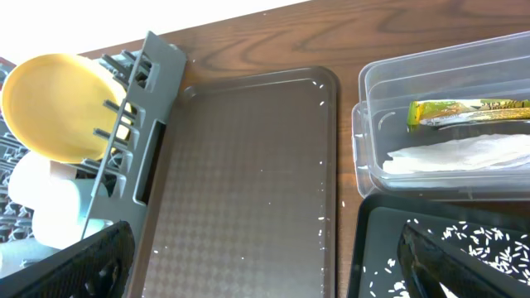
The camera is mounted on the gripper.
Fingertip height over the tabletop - 268 millimetres.
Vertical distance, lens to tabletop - 362 millimetres.
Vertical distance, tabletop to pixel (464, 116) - 26 millimetres.
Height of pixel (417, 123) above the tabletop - 18 millimetres.
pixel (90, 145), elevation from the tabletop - 75 millimetres.
